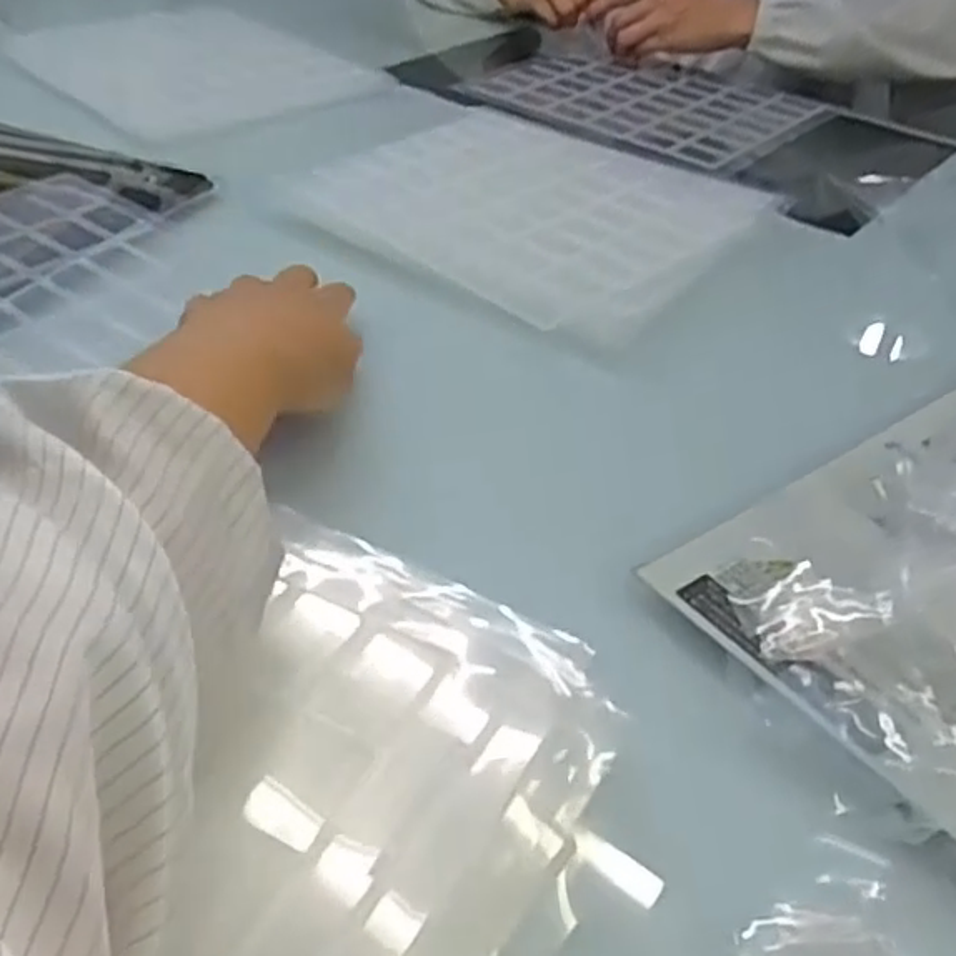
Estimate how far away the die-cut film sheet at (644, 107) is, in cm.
91.0
